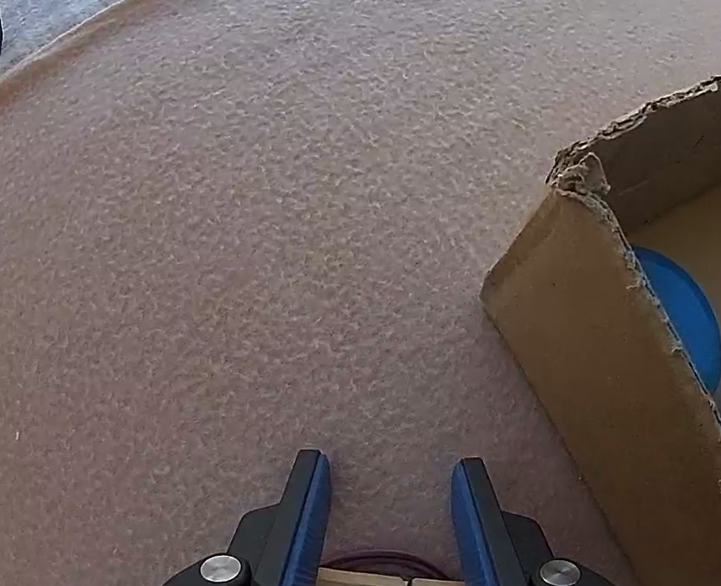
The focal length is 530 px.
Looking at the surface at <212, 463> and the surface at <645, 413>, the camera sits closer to the surface at <645, 413>.
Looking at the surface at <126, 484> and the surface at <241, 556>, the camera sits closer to the surface at <241, 556>.
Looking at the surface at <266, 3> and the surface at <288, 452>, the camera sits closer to the surface at <288, 452>.
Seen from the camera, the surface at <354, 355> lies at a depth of 13.6 cm.
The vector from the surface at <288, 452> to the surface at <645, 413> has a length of 8.3 cm.
